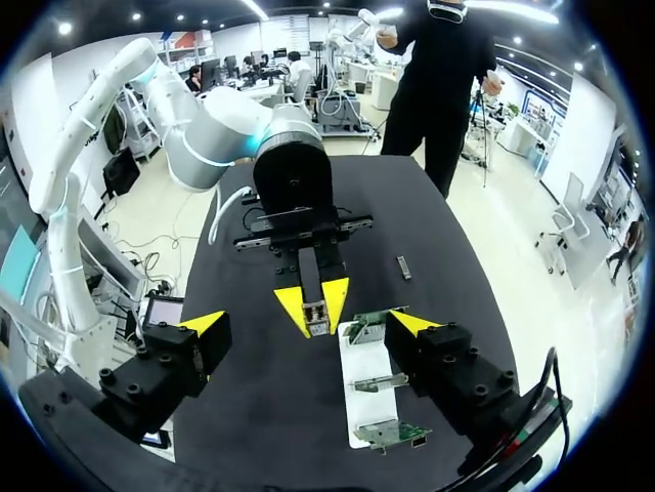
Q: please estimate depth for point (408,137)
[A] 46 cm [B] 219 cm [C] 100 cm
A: [C]
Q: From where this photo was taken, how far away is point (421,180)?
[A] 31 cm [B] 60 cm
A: [B]
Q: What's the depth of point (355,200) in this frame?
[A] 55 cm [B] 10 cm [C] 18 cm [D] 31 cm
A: [A]
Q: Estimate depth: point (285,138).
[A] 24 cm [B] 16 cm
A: [B]
